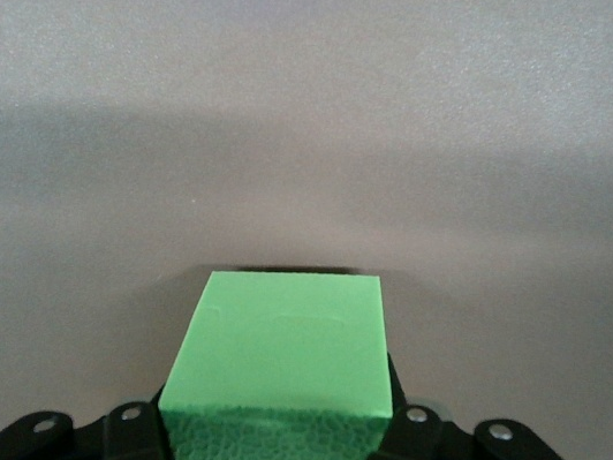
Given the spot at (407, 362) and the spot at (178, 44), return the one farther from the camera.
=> The spot at (407, 362)
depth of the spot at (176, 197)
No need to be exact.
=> About 6 inches
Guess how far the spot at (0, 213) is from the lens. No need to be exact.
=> About 7 inches
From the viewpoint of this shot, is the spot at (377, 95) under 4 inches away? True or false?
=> False
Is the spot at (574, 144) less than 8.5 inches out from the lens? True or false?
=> True
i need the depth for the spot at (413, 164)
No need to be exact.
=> About 6 inches
